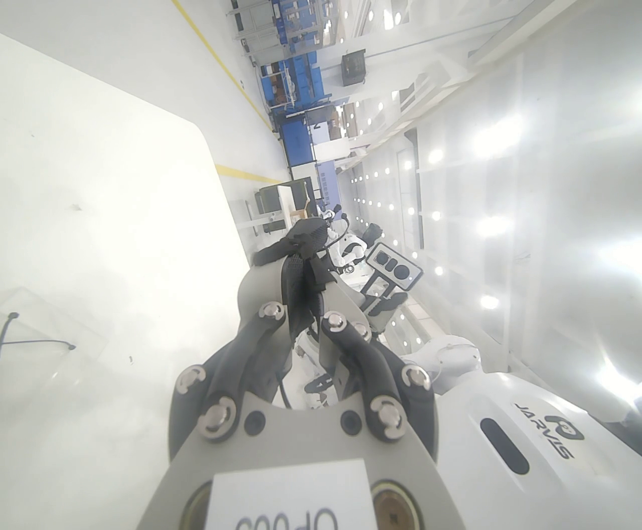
How much further from the camera does the spot at <318, 187> appear to be than the spot at <552, 302>?
A) 0.73 m B) 2.42 m C) 0.40 m D) 1.33 m
Answer: B
How much further from the camera does the spot at <566, 219> appear to be than the spot at <261, 368>?
A) 0.76 m B) 3.13 m C) 0.37 m D) 1.54 m
Answer: B
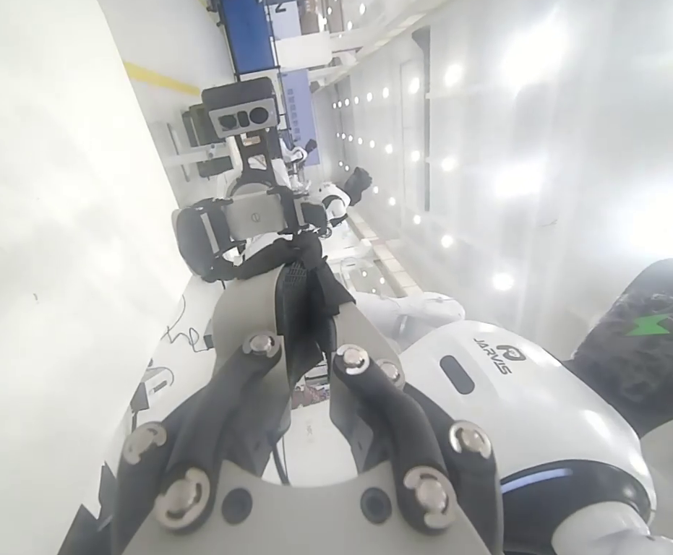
How much further from the camera does the spot at <508, 115> appear to be than the spot at <206, 526>?
A) 4.59 m B) 2.45 m C) 8.61 m D) 16.14 m
Answer: A
How much further from the camera does the spot at <366, 87> appear to be than the spot at <661, 227>?
A) 0.64 m B) 1.06 m C) 2.98 m D) 1.78 m
Answer: C
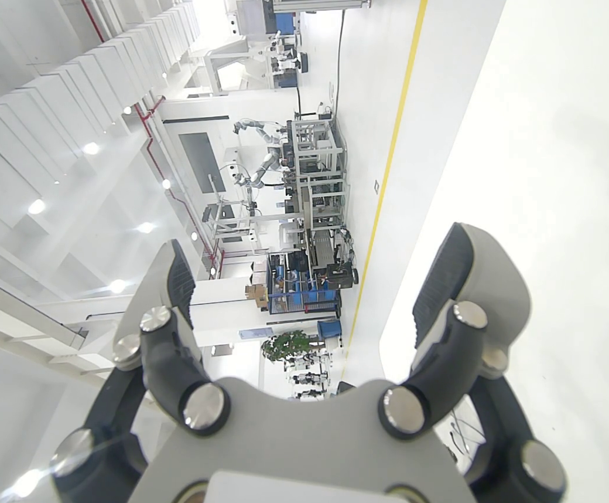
How much further from the camera does the spot at <76, 180> appear to be than the spot at <596, 100>?
A) 2.48 m B) 7.28 m C) 4.25 m D) 12.47 m
Answer: C
